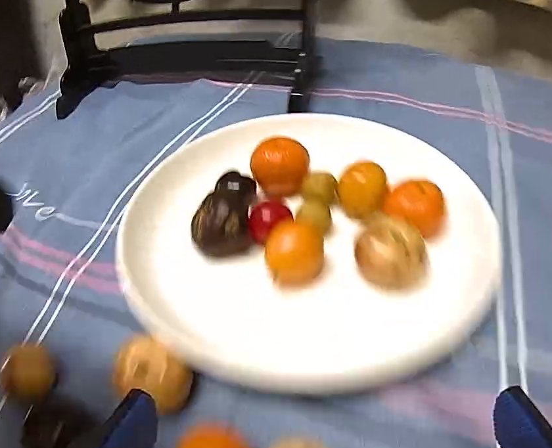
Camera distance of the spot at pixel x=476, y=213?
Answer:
260 millimetres.
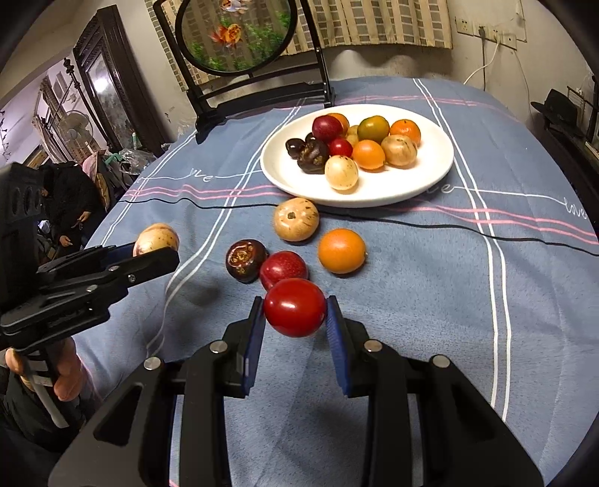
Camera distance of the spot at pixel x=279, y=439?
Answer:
118 millimetres.
